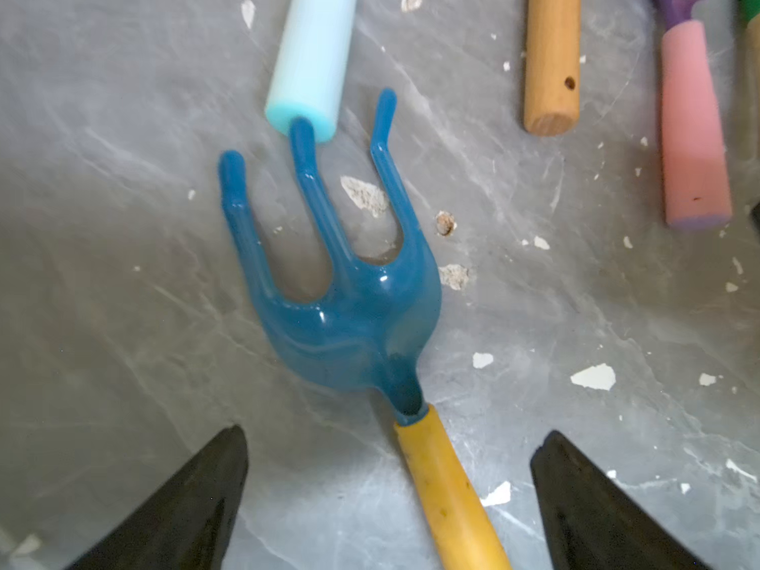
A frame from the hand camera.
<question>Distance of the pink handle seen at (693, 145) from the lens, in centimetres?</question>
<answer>It's 17.2 centimetres away.</answer>
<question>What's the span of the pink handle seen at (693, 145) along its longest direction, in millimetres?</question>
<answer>around 104 millimetres</answer>
